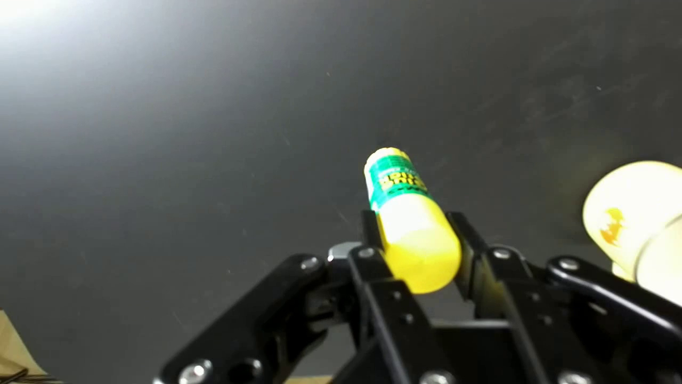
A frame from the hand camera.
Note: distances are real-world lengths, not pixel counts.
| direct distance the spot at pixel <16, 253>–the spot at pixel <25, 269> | 2.0cm |
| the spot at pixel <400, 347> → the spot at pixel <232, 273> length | 34.5cm |
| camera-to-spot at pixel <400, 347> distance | 7.8cm |
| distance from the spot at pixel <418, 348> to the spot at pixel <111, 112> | 34.0cm |
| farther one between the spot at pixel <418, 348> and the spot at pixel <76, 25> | The spot at pixel <76, 25> |
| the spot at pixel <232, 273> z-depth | 39.7cm |
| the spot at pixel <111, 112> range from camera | 32.7cm |
